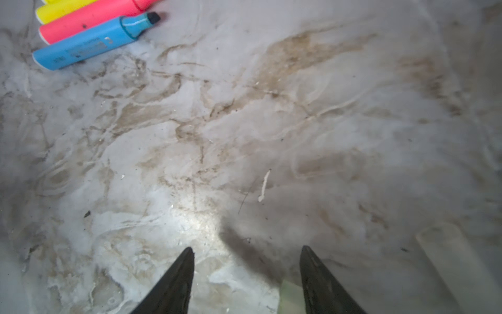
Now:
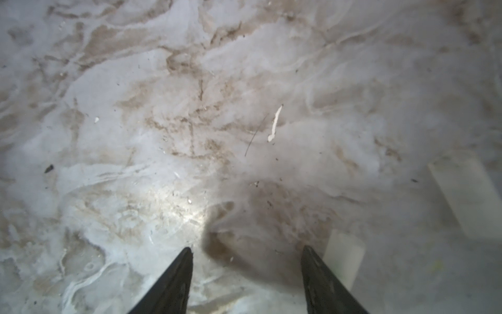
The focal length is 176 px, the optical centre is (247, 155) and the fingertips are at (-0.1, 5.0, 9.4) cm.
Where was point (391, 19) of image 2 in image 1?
[367, 94]
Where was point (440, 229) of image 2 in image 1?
[436, 303]
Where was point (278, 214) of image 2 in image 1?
[269, 271]
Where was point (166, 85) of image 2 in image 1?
[175, 150]
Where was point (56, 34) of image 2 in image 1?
[98, 110]
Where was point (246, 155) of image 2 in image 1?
[239, 212]
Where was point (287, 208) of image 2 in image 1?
[277, 265]
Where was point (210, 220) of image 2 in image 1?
[209, 270]
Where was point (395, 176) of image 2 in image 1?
[383, 243]
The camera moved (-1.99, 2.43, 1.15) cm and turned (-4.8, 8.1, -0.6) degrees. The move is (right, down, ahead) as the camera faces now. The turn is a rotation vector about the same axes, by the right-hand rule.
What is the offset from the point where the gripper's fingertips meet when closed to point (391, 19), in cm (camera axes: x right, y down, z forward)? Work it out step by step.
Same point in image 1: (367, 94)
Lens distortion: small
Corrected for the turn = (367, 94) rotated by (4.8, -8.1, 0.6) degrees = (337, 84)
Parallax in y = 84 - 19 = 65 px
Pixels from centre = 84 - 155 = -71 px
Depth = (focal length × move down - pixels from centre × move ahead) / parallax = (176 × 2.43 - (-71) × 1.15) / 65 = (427.68 - (-81.65)) / 65 = 509.33 / 65 = 7.8 cm
Right of the camera ≈ 6.4 cm
Down from the camera ≈ -5.7 cm
From the fingertips = (right, down, depth) - fingertips = (6.4, -5.7, 7.8) - (-0.1, 5.0, 9.4) = (6.5, -10.7, -1.6) cm
Would the fingertips close on that exact spot? no
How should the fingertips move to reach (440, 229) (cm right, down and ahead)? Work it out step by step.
Same point in image 1: (436, 303)
Lens distortion: small
Corrected for the turn = (436, 303) rotated by (4.8, -8.1, 0.6) degrees = (379, 266)
Parallax in x = 379 - 440 = -61 px
Pixels from centre = 379 - 247 = 132 px
Depth = (focal length × move right - pixels from centre × move ahead) / parallax = (176 × (-1.99) - 132 × 1.15) / (-61) = (-350.24 - 151.8) / (-61) = -502.04 / (-61) = 8.2 cm
Right of the camera ≈ 9.0 cm
Down from the camera ≈ 3.2 cm
From the fingertips = (right, down, depth) - fingertips = (9.0, 3.2, 8.2) - (-0.1, 5.0, 9.4) = (9.1, -1.8, -1.2) cm
Would the fingertips close on that exact spot? no
